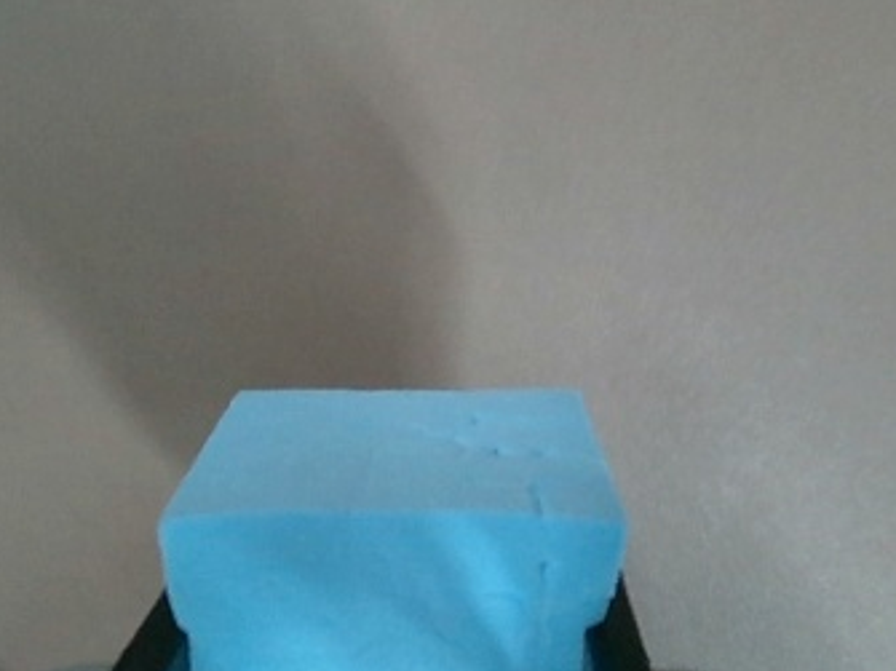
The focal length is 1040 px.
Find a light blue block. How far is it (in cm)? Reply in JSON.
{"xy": [391, 565], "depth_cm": 13.7}
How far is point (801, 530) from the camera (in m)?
0.260
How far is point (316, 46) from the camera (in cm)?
22.9
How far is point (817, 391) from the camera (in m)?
0.252
